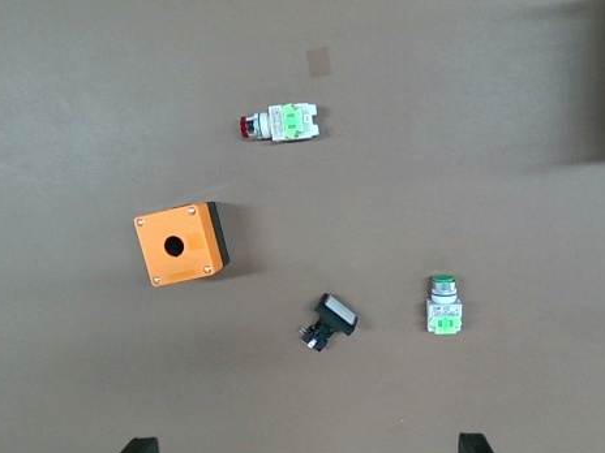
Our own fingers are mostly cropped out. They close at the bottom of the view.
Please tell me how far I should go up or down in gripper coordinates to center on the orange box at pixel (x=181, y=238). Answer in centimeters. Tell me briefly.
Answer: It's 4.6 centimeters up in the gripper's frame.
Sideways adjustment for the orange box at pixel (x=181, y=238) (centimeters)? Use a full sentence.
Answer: Laterally, the orange box at pixel (x=181, y=238) lies away from the gripper tips by 16.0 centimeters to the left.
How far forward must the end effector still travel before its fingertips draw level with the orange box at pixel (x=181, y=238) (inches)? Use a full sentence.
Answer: The remaining forward travel before the fingers are even with the orange box at pixel (x=181, y=238) is 14.5 inches.
